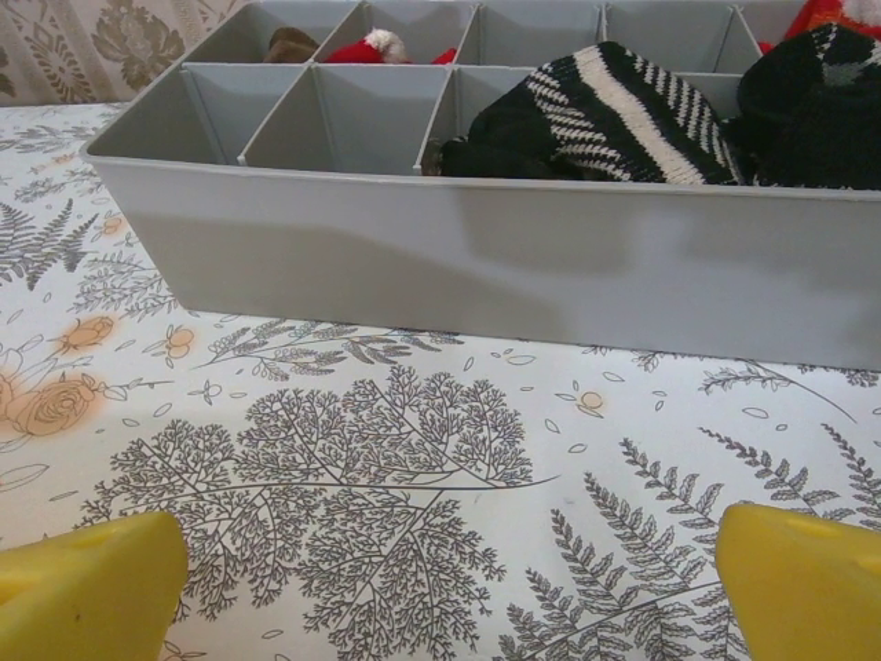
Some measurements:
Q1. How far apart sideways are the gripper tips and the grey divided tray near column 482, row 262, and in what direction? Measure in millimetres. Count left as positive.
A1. -13

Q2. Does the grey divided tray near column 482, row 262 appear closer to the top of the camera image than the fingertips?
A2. yes

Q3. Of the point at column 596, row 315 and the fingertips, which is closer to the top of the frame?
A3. the point at column 596, row 315

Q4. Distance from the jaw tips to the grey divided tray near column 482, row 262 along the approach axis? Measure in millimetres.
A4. 112

